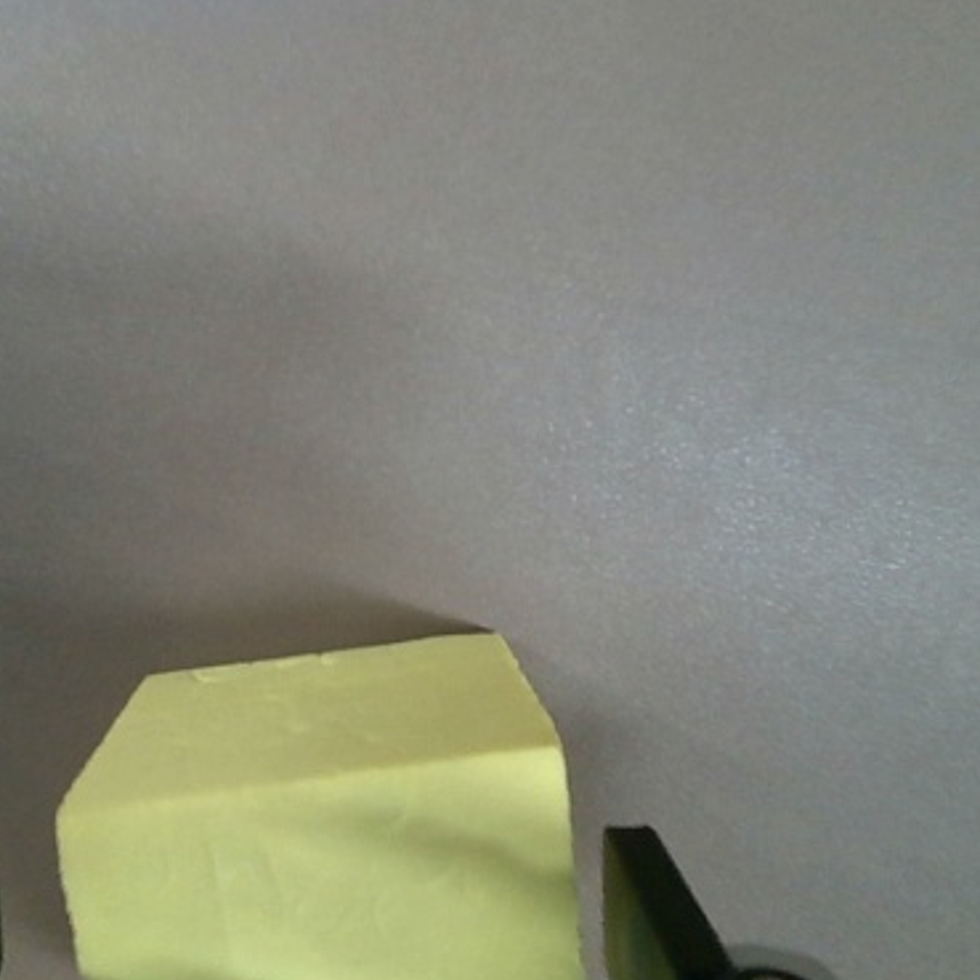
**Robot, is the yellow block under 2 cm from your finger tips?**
No.

